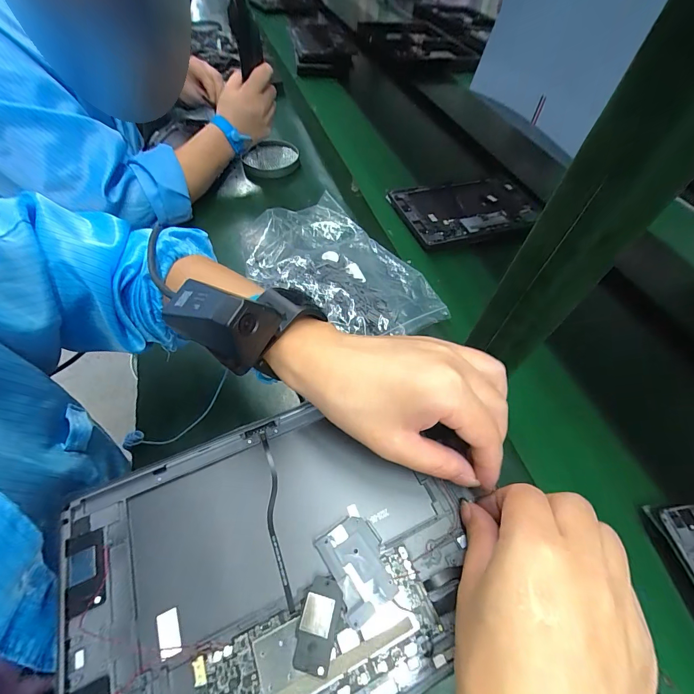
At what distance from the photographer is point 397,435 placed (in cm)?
18.2

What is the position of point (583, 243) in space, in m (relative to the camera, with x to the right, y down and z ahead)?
(0.141, -0.062, 0.202)

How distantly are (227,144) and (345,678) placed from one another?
2.214ft

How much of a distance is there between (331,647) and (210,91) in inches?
33.58

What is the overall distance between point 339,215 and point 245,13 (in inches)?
12.98

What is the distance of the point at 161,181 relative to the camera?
49.3 cm

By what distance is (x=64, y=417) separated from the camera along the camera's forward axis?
0.778 feet

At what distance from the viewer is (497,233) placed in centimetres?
57.0

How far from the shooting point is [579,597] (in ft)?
0.428

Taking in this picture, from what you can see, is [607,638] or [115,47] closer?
[607,638]

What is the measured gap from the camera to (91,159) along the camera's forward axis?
450mm

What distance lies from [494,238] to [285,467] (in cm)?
51.3

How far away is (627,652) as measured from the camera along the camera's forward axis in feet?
0.416

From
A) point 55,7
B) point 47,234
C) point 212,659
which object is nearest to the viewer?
point 212,659

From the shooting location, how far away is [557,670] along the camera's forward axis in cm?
11.9

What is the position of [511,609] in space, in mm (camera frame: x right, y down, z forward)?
(65, 103, 133)

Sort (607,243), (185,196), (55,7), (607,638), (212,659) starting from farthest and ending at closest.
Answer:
1. (55,7)
2. (185,196)
3. (607,243)
4. (212,659)
5. (607,638)

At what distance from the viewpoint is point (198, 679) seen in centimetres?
16.9

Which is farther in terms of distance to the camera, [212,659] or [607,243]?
[607,243]

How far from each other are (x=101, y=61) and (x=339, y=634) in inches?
63.39

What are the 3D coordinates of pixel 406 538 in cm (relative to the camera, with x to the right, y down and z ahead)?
(3.6, 11.6, 20.6)

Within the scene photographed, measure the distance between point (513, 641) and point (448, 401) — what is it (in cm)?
9.4

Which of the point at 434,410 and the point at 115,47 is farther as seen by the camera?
the point at 115,47
